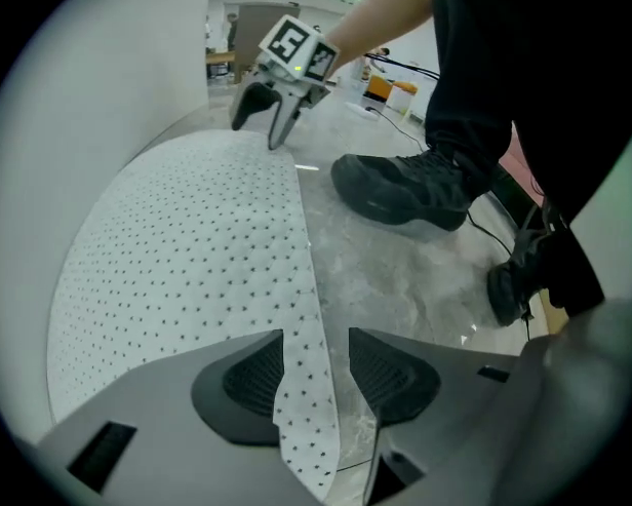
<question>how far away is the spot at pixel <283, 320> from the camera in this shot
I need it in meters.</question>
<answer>0.122 m</answer>
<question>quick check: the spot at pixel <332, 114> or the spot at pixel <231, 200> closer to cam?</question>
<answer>the spot at pixel <231, 200></answer>
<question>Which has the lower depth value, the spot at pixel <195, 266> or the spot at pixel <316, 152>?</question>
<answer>the spot at pixel <195, 266></answer>
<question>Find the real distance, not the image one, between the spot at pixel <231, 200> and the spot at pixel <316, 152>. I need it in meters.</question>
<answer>0.206 m</answer>
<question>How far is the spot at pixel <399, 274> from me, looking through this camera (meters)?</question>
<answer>0.172 m</answer>
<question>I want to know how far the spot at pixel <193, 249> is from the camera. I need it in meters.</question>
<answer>0.133 m</answer>
